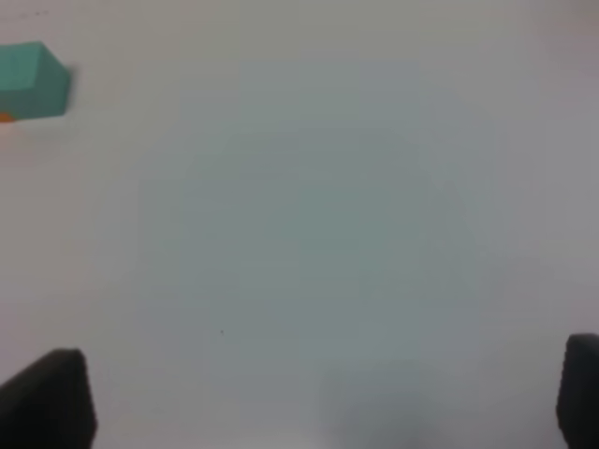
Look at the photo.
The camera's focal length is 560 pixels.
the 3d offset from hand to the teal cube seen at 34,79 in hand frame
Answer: 7.9 inches to the left, 0.6 inches up, 13.3 inches forward
